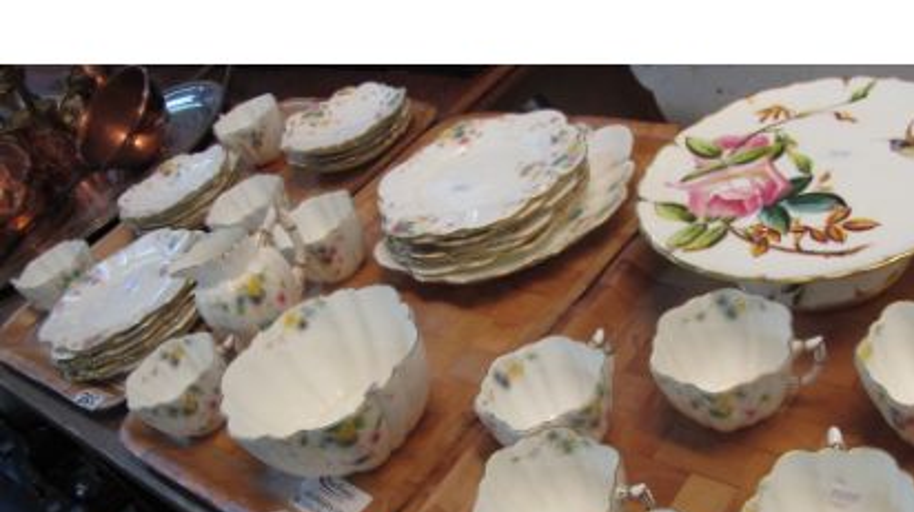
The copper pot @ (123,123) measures 9.9 centimeters across.
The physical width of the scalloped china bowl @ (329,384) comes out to 13.4 centimeters.
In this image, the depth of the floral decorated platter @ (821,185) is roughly 81.7 centimeters.
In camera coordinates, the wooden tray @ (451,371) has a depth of 86.4 centimeters.
